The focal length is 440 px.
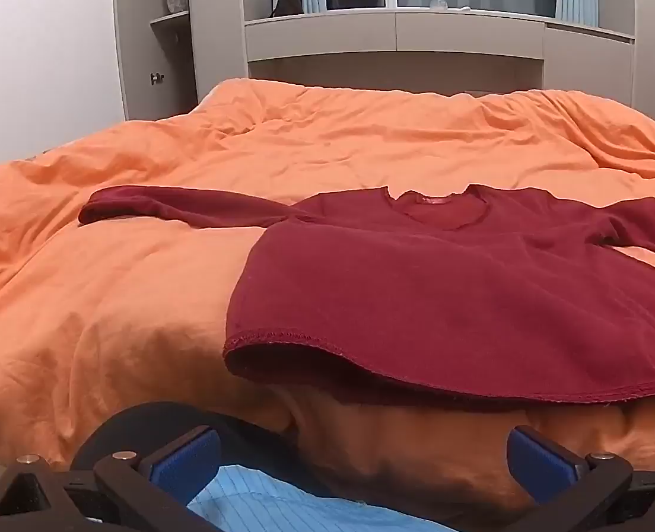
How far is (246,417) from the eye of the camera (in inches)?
10.30

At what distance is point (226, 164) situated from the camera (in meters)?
0.944

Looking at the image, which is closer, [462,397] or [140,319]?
[462,397]

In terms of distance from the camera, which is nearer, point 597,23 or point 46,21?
point 46,21

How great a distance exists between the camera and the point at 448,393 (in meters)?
0.209

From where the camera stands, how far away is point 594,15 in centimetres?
190.8

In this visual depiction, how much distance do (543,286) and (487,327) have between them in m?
0.084

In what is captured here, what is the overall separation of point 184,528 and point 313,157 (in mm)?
1003

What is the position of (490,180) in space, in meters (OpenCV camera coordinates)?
(0.300, -0.165, 0.781)

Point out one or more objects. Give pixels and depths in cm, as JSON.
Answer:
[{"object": "orange duvet", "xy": [61, 282], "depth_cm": 42.9}]

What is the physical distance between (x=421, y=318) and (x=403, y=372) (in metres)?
0.046

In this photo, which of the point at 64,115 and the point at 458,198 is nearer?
the point at 458,198

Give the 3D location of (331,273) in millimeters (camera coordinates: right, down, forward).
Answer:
(2, 5, 281)

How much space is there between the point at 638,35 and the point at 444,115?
4.784 ft

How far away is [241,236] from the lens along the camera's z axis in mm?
398

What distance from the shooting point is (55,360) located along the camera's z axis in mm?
284

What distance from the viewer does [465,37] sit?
1781 mm

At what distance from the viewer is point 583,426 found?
0.672 feet
